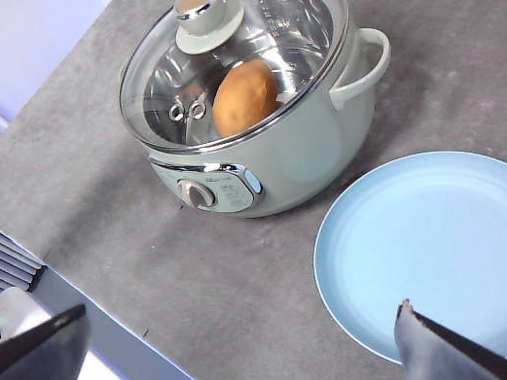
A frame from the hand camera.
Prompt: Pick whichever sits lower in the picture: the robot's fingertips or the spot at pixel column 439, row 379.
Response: The spot at pixel column 439, row 379 is lower in the picture.

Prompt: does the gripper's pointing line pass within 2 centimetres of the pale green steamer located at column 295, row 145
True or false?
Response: false

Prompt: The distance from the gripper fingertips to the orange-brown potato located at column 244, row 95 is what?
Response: Measured at the fingertips, my distance to the orange-brown potato located at column 244, row 95 is 34.3 centimetres.

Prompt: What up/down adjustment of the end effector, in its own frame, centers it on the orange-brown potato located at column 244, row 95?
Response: The up/down offset of the orange-brown potato located at column 244, row 95 from the tool axis, in the tool frame, is 4.1 centimetres up.

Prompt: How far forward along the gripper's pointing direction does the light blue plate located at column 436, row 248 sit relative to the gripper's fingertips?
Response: Depth-wise, along the approach, the light blue plate located at column 436, row 248 lies in front of the fingers by 24.0 centimetres.

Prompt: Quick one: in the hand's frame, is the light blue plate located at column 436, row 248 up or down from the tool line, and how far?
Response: In the gripper's frame, the vertical correction needed to align with the light blue plate located at column 436, row 248 is 8.1 centimetres down.

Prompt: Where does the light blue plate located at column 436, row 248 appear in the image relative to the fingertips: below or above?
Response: In the image, the light blue plate located at column 436, row 248 is above the fingertips.

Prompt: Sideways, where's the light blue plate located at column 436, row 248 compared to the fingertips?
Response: The side offset from the fingertips to the light blue plate located at column 436, row 248 works out to 17.0 centimetres right.

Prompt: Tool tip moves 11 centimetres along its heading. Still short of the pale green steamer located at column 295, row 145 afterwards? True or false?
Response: true

